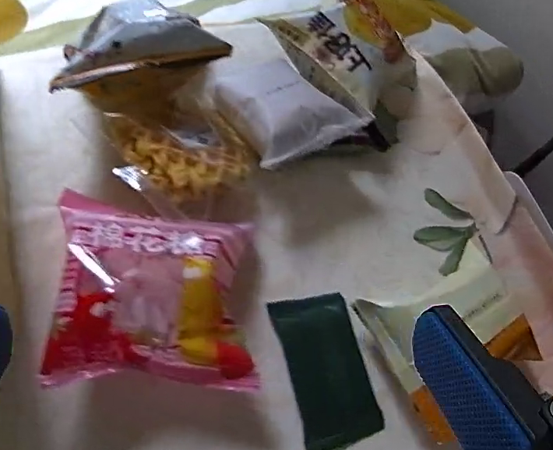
> Tell me how far into the scene point x=396, y=327 sits, measured from the camera.
approximately 0.277 metres
> Tell me how far into the scene point x=146, y=320 sits, measured from the camera.
approximately 0.224 metres
> Tell me how far into the scene point x=233, y=146 sits, measured from the camera.
approximately 0.318 metres
> Tell me how far into the scene point x=33, y=100 sits, measured from the camera.
approximately 0.322 metres
> Tell me how far into the scene point x=133, y=51 sits, measured from the camera.
approximately 0.279 metres
> Tell me how far into the scene point x=398, y=319 sits, measured from the camera.
approximately 0.277 metres
> Point x=0, y=310: more than 0.07 metres from the lens or not?
yes
